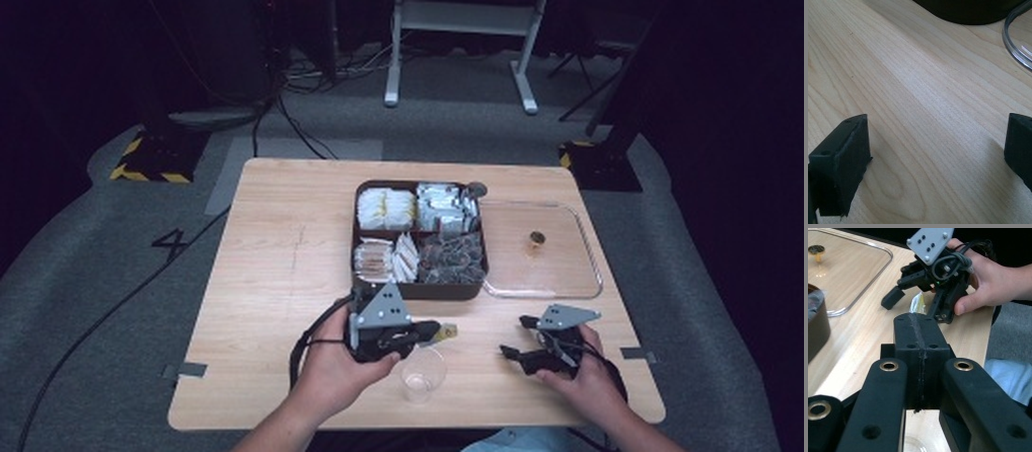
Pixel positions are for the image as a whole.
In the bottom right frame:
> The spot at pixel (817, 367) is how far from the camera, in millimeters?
280 mm
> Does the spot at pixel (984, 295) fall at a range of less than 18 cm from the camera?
no
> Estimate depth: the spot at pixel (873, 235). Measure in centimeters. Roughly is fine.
54 cm
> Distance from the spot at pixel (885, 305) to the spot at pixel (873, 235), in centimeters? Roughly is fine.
28 cm
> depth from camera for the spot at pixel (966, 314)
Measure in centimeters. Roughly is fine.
40 cm
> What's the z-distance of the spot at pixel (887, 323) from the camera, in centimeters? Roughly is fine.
35 cm
